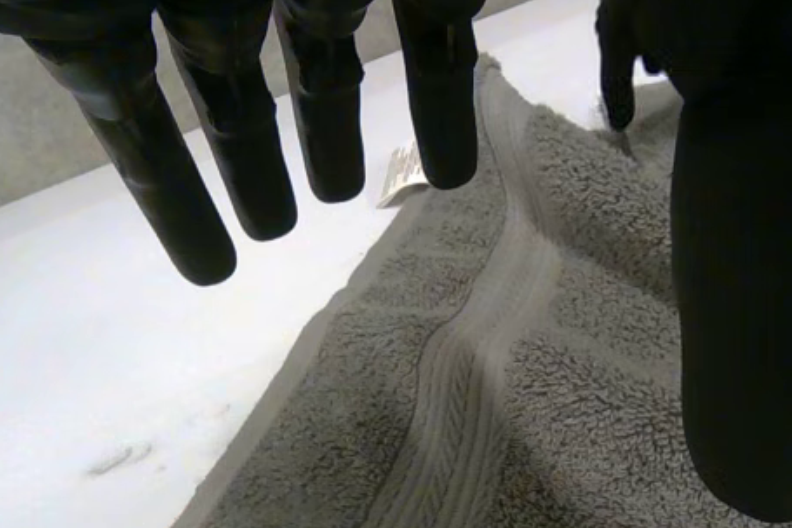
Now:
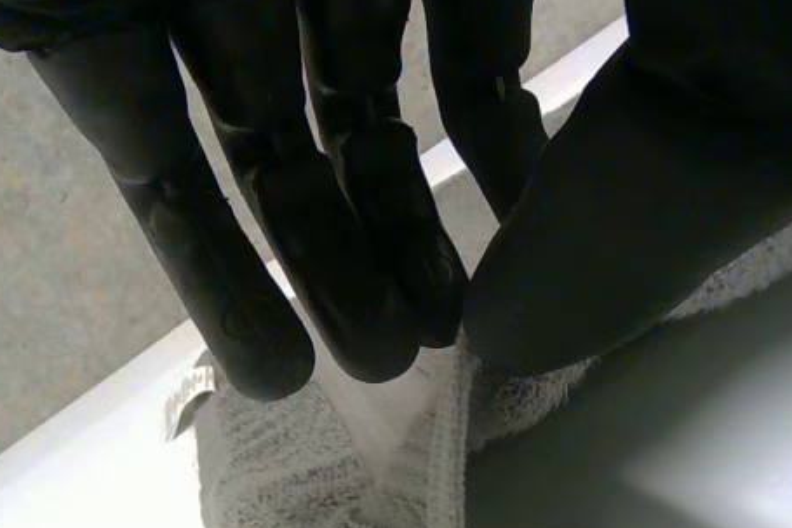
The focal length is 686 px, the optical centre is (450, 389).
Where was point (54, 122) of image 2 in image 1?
out of view
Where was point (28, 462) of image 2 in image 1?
[46, 215]
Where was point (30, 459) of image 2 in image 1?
[48, 212]
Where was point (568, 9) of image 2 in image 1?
out of view
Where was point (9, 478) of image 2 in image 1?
[27, 224]
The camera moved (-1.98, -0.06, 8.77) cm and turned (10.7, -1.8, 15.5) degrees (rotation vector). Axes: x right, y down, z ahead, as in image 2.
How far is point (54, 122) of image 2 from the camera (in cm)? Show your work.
Match in image 1: out of view, so can't triangulate
Depth by eye ≈ 60.1 cm
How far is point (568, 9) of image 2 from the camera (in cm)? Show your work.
Match in image 1: out of view, so can't triangulate
Depth by eye ≈ 76.7 cm
